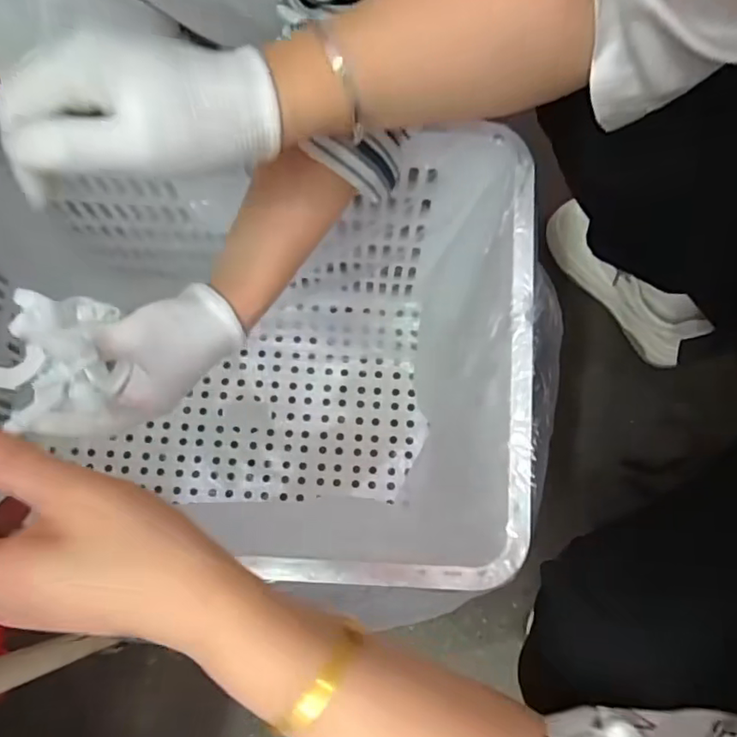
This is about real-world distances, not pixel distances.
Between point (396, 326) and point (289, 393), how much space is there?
165 millimetres

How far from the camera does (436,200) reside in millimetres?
553

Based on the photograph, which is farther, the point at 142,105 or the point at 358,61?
the point at 358,61

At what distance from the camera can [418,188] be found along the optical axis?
536mm

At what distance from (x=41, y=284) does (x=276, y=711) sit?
2.012 feet

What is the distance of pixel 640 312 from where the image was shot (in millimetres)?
711

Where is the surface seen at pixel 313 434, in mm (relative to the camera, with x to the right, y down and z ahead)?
(-70, 92, 698)

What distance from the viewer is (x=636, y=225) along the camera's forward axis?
609 millimetres

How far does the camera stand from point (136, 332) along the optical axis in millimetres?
352

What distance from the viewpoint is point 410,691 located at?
0.690 feet

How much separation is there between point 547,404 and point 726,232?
1.146ft

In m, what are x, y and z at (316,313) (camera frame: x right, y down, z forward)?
(-0.068, -0.062, 0.743)

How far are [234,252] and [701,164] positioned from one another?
1.488 ft

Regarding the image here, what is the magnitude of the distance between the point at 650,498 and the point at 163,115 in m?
0.67

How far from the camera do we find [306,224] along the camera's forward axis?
0.40 m

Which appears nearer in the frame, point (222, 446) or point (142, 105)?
point (142, 105)

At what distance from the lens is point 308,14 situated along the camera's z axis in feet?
1.28

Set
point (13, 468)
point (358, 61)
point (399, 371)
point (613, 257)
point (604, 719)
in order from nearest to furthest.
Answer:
point (13, 468), point (604, 719), point (358, 61), point (613, 257), point (399, 371)

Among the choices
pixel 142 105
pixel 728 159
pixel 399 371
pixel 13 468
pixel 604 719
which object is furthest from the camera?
pixel 399 371

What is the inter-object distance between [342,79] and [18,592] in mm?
282

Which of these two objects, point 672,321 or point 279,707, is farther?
point 672,321

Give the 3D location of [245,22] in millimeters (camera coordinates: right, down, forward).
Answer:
(-92, -251, 459)

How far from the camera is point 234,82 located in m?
0.30
